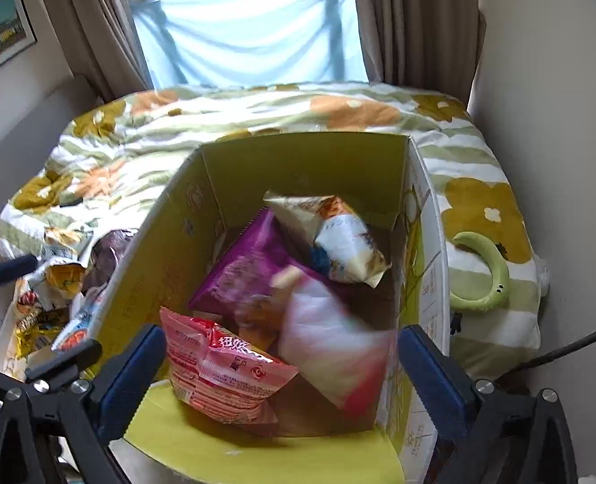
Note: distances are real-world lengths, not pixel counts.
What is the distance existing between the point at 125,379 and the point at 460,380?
0.359 feet

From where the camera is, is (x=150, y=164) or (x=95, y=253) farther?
(x=150, y=164)

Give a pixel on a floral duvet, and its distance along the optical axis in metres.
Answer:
(279, 113), 0.899 metres

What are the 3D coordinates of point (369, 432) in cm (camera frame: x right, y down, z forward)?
(6.6, 16.6, 19.5)

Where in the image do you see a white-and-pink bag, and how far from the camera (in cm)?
(334, 346), 20.1 cm

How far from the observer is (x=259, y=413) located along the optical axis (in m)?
0.199

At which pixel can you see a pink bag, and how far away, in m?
[216,368], 0.175 m

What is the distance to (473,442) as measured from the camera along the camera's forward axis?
0.047 metres

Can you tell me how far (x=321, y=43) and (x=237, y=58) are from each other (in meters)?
0.460

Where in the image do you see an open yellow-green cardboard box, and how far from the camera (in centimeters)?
[302, 158], 31.0 centimeters

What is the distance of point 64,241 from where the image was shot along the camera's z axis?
1.130ft

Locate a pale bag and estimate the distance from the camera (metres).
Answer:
(342, 243), 0.224 metres

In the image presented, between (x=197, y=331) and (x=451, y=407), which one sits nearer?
(x=451, y=407)

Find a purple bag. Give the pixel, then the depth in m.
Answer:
(244, 274), 0.238 m

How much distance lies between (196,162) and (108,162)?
3.296 ft

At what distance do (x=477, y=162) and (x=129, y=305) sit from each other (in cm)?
89.5

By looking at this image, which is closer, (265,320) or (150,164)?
(265,320)

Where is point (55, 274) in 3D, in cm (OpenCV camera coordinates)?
(-33.8, 4.4, 27.2)

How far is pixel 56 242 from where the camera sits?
0.333 metres

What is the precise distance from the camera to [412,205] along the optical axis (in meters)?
0.255

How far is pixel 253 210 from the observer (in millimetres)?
362

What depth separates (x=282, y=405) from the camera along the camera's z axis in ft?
0.723

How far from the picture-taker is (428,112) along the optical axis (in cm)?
87.5
